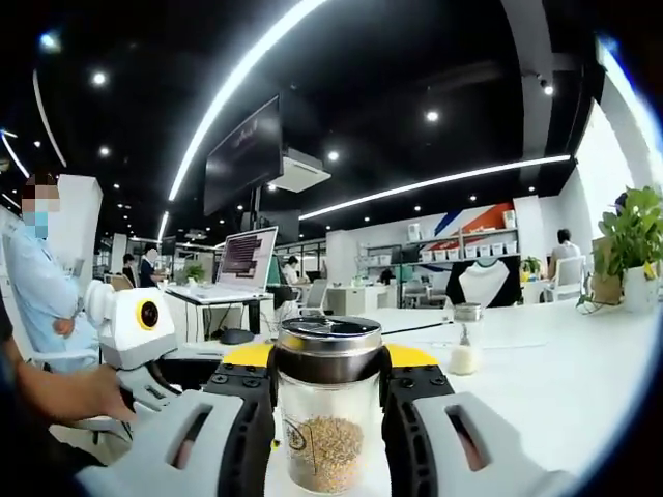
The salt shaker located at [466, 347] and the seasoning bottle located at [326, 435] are 312 mm apart.
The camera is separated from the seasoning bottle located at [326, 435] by 78 mm.
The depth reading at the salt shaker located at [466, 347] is 280 mm.
